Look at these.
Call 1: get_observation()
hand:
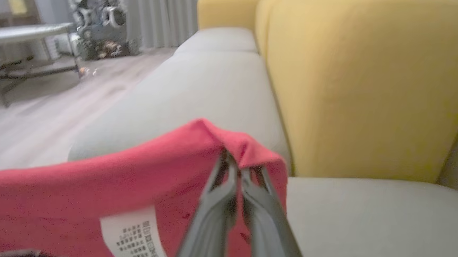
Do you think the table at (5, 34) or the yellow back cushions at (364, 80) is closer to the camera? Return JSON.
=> {"value": "yellow back cushions"}
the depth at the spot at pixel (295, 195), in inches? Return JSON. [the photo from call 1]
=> {"value_in": 16.8}
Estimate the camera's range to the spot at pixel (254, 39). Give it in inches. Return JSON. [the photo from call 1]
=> {"value_in": 85.1}
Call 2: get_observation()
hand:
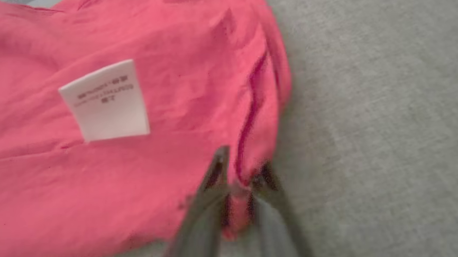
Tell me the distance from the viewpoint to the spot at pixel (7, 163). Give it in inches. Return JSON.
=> {"value_in": 4.5}
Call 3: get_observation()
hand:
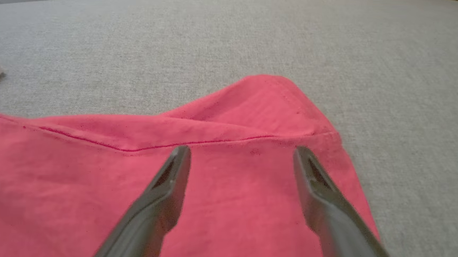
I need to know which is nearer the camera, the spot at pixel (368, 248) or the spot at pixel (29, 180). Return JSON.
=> {"value": "spot at pixel (368, 248)"}
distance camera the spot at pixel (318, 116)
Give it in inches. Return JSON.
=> {"value_in": 6.3}
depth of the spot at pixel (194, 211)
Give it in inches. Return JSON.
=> {"value_in": 5.1}
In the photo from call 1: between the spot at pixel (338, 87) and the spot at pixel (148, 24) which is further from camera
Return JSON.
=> {"value": "spot at pixel (148, 24)"}
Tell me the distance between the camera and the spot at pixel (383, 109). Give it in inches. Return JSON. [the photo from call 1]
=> {"value_in": 19.0}
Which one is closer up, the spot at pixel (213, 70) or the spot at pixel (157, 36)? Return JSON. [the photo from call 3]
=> {"value": "spot at pixel (213, 70)"}
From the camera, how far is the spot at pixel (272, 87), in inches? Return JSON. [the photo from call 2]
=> {"value_in": 4.0}
